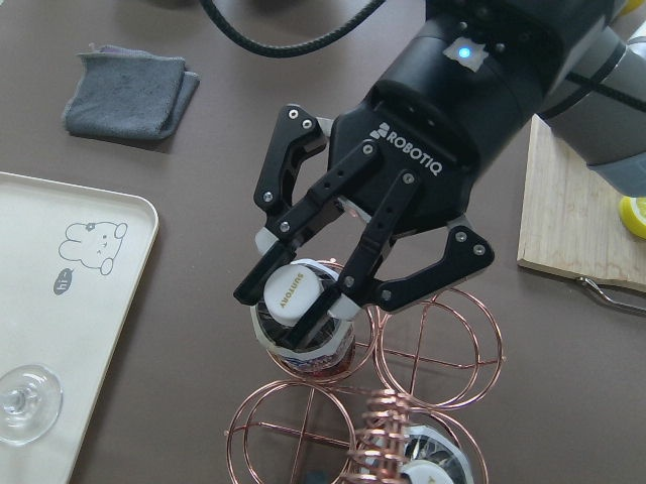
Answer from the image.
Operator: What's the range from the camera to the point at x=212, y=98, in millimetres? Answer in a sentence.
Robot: I'd say 568 mm.
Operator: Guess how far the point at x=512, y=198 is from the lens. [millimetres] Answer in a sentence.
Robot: The camera is 520 mm from the point at x=512, y=198.
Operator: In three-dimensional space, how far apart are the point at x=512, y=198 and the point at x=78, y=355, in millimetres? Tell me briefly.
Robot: Looks like 477 mm.
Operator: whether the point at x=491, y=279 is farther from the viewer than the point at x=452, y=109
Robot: Yes
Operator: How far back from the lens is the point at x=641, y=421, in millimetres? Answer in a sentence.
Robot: The camera is 432 mm from the point at x=641, y=421.
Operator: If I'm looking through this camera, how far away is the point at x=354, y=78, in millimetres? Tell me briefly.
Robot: Depth: 582 mm.
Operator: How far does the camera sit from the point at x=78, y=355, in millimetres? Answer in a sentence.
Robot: I'd estimate 450 mm.
